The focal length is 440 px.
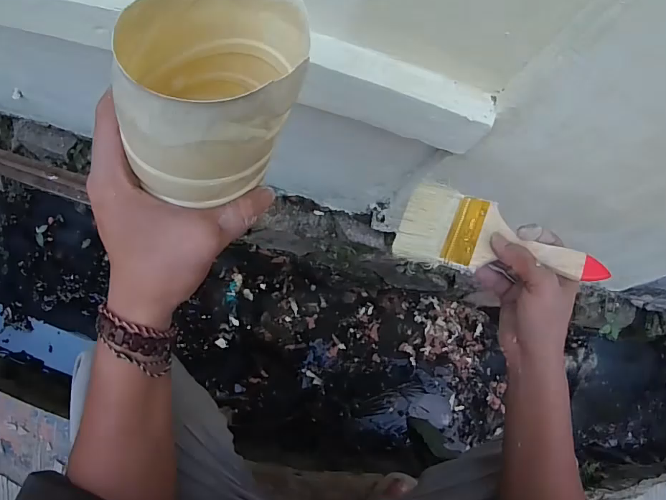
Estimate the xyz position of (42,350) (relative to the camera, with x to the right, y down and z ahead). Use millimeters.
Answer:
(-656, 242, 826)

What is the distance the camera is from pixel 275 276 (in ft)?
3.349

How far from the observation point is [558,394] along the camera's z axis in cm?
32.1

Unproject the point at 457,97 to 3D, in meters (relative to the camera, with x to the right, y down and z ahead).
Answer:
(0.132, -0.161, 0.436)

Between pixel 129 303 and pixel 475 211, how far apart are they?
0.290 m

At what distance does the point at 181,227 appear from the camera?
22.0cm

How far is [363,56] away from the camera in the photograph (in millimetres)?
410

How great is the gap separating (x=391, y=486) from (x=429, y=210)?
21.07 inches

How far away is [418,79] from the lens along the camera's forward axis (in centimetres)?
42.7

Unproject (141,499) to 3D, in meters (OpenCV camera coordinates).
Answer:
(-0.132, 0.175, 0.249)

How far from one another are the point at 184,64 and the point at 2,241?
93.0 cm

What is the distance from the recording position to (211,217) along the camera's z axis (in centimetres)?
23.0

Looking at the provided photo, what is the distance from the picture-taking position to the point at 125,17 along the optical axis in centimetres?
14.6

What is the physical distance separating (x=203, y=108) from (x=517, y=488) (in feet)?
1.241

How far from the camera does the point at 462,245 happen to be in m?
0.379

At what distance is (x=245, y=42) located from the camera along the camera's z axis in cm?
21.8
